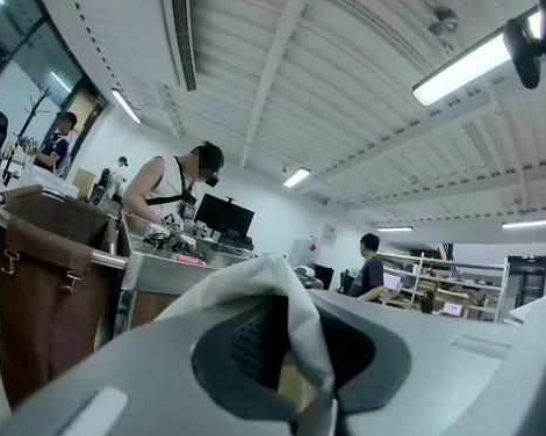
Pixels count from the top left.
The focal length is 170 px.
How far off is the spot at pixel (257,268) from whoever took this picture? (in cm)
Estimated at 9.7 centimeters.
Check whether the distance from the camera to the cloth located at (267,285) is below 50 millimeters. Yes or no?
No
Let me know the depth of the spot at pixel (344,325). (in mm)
Roughly 68 millimeters from the viewpoint.
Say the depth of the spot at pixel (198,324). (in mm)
The camera is 71 millimeters from the spot at pixel (198,324).
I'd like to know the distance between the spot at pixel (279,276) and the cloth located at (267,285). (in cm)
About 0.8 centimeters, straight-line.
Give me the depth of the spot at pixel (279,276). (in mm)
94 millimeters or so.
